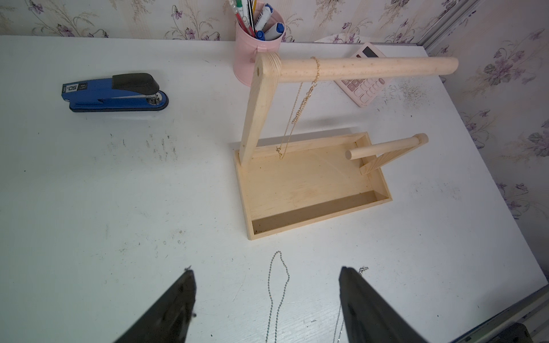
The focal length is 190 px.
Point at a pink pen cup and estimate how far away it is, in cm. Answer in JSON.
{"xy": [248, 45], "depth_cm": 35.1}
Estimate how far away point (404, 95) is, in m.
0.56
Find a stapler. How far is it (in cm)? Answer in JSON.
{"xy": [128, 92], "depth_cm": 33.1}
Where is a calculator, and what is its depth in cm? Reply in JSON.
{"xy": [361, 89], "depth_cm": 49.8}
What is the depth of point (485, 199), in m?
0.51
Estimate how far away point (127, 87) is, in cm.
32.3
